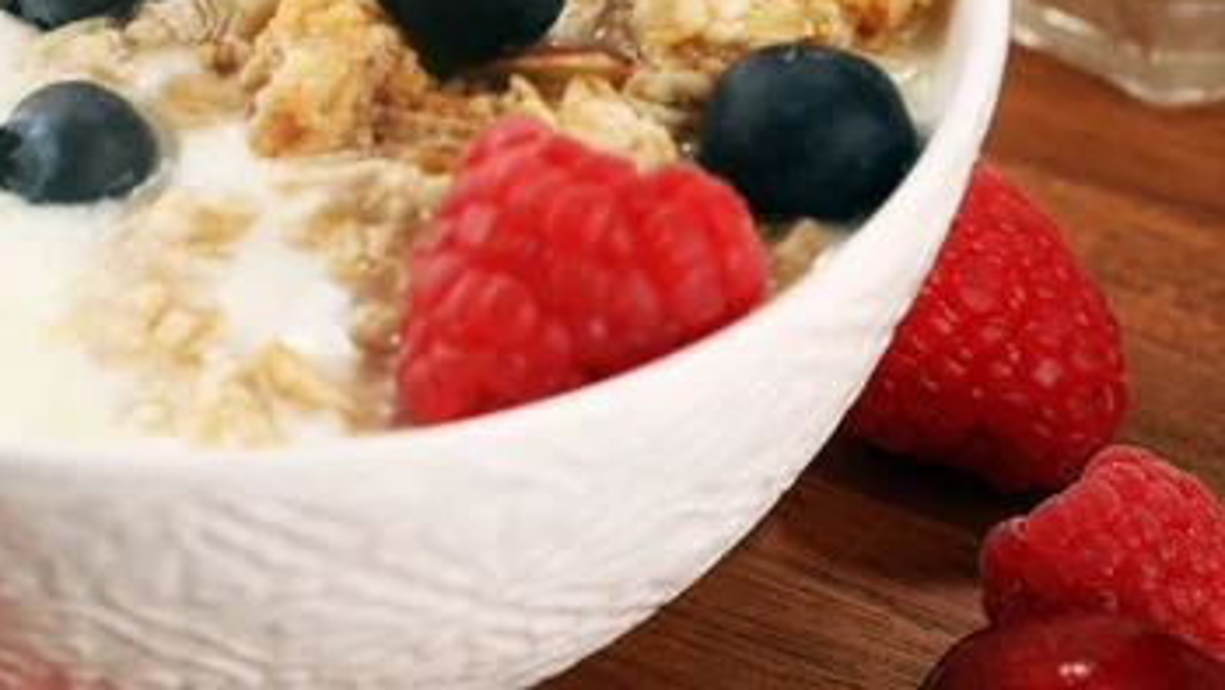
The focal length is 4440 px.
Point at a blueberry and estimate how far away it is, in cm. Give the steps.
Position in the image: (806, 134)
Endpoints: (701, 117), (915, 152)
Apparent span = √((915 − 701)² + (152 − 117)²) = 217 px
True span ≈ 1.4 cm
Depth = focal length × true span / apparent span = 4440 × 1.4 / 217 = 28.6 cm
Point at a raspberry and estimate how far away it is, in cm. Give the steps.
Position in the image: (565, 271)
Endpoints: (404, 327), (747, 211)
Apparent span = √((747 − 404)² + (327 − 211)²) = 362 px
True span ≈ 2.2 cm
Depth = focal length × true span / apparent span = 4440 × 2.2 / 362 = 27.0 cm
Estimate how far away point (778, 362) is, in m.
0.268
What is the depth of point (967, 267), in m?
0.323
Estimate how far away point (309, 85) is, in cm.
28.6
